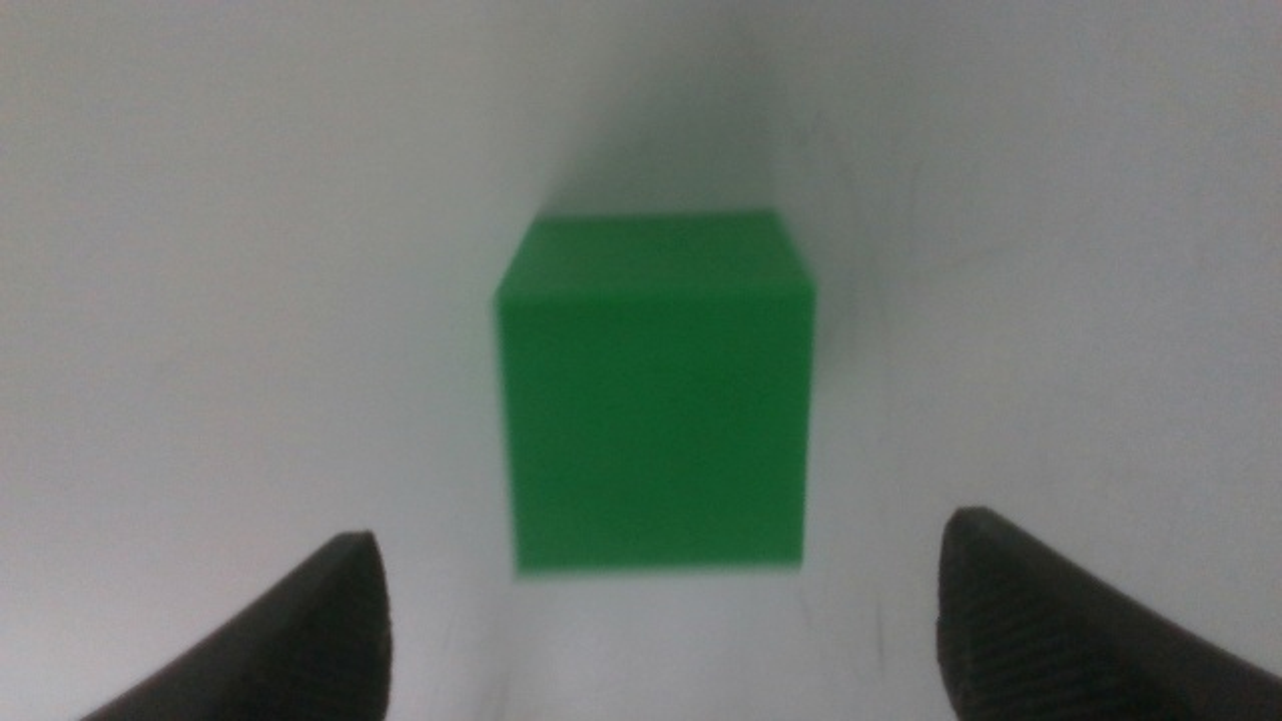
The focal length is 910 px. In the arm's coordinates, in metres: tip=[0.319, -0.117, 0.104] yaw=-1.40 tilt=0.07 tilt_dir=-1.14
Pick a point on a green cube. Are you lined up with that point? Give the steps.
Green cube: at (658, 391)
Where the gripper would land: (655, 502)
Offset right in the picture ~ 0.001 m
Offset up in the picture ~ 0.018 m
Picture right, in the arm's axes = (cos(yaw), sin(yaw)) = (cos(-1.40), sin(-1.40)) = (0.170, -0.985)
Picture up, in the arm's axes = (-sin(yaw), cos(yaw)) = (0.985, 0.170)
Move = offset right * picture right + offset up * picture up = 0.001 * (0.170, -0.985) + 0.018 * (0.985, 0.170) = (0.018, 0.002) m
Goal = tip + move = (0.319, -0.117) + (0.018, 0.002) = (0.337, -0.115) m
Distance to move = sqrt(0.018**2 + 0.002**2) = 0.018 m
Lined up (within 0.02 m)? 0.018 < 0.02, so yes
